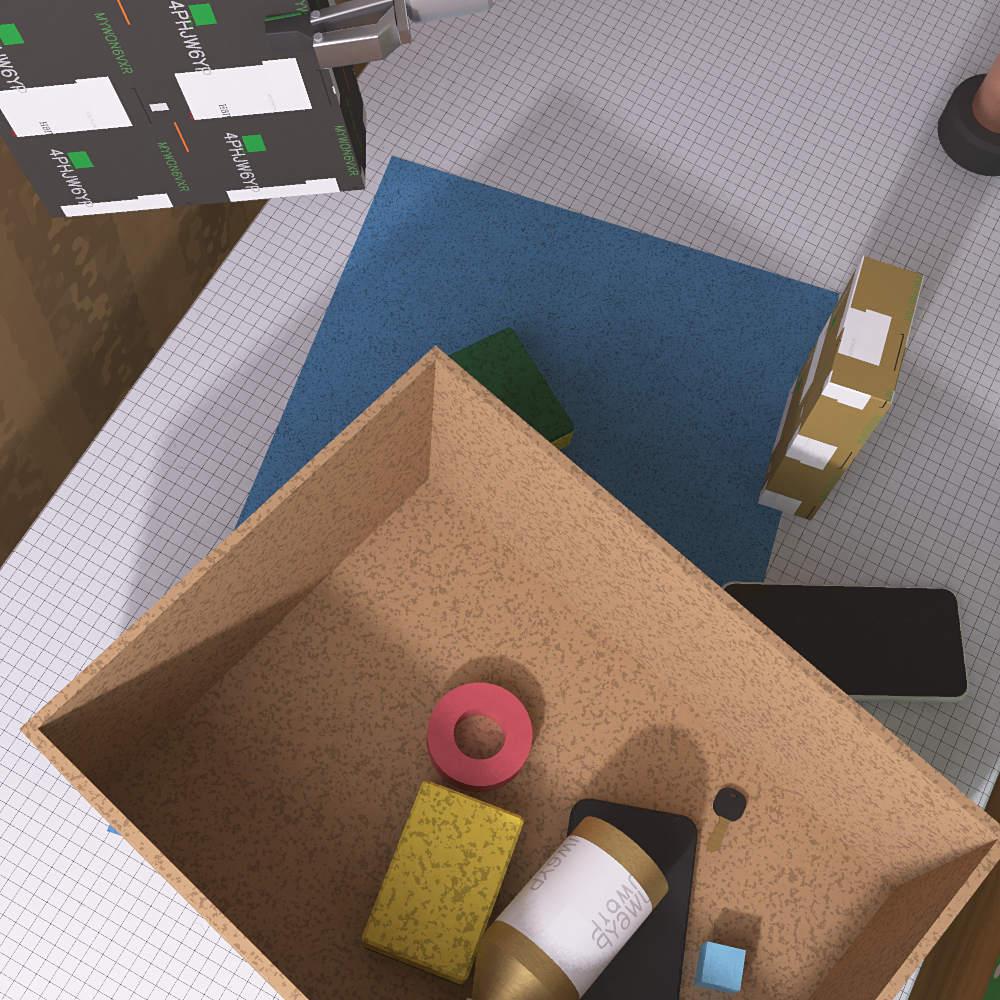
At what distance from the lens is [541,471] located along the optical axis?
841 mm

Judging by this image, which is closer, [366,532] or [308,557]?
[308,557]

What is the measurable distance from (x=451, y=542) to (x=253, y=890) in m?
0.25

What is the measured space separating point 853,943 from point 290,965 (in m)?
0.33

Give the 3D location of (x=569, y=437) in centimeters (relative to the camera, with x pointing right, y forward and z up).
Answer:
(4.6, 99.4, 4.1)

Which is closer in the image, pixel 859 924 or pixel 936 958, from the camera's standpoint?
pixel 859 924

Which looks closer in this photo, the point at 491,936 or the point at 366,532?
the point at 491,936

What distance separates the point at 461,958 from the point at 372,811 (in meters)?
0.11

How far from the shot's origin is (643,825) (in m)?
0.90

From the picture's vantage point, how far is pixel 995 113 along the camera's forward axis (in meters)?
1.07

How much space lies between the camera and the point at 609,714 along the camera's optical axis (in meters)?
0.94

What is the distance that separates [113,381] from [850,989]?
0.93 m

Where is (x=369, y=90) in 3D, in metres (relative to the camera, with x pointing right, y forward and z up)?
(-0.097, 1.110, 0.303)

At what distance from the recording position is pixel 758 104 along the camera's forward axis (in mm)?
1129

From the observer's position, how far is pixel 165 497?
976mm

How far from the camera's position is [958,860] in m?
0.80

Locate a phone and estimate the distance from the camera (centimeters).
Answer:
[869, 636], 96.1 centimeters

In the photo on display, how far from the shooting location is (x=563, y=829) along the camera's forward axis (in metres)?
0.91
